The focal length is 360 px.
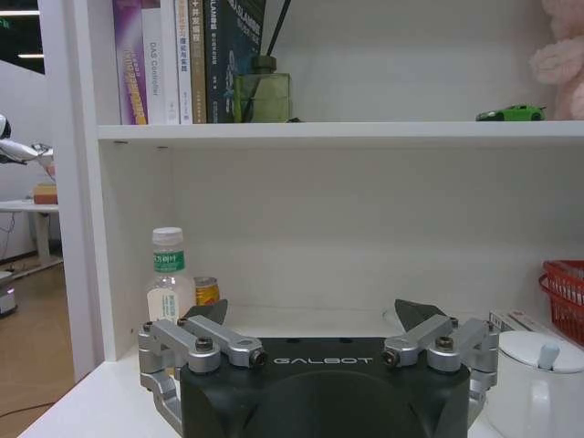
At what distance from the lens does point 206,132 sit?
1.537 feet

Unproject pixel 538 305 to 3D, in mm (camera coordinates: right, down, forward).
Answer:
(483, 157, 703)

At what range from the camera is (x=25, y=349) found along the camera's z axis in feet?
6.638

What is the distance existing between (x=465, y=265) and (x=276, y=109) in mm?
469

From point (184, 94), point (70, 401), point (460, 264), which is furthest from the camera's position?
point (460, 264)

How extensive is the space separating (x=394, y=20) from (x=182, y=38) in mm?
383

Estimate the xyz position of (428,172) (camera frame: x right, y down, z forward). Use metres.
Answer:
(0.256, -0.101, 0.682)

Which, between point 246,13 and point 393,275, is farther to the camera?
point 393,275

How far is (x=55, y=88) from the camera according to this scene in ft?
2.357

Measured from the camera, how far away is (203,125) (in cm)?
46.8

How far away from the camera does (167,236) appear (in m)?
0.487

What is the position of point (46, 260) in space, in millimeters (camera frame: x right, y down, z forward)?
(-2420, 345, 3497)

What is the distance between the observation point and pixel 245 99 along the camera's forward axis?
0.574 metres

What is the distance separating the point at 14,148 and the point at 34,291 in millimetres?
1209

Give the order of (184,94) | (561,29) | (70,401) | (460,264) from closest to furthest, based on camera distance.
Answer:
(70,401), (184,94), (561,29), (460,264)

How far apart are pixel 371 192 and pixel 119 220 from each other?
44.6cm

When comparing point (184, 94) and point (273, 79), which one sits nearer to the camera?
point (184, 94)

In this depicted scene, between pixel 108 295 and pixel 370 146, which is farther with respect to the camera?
pixel 370 146

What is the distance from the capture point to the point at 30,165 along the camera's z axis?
12.180ft

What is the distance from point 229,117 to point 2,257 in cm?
412.8

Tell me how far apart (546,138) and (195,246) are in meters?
0.623

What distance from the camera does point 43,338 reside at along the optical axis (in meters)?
2.154

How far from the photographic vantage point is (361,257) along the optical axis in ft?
2.360
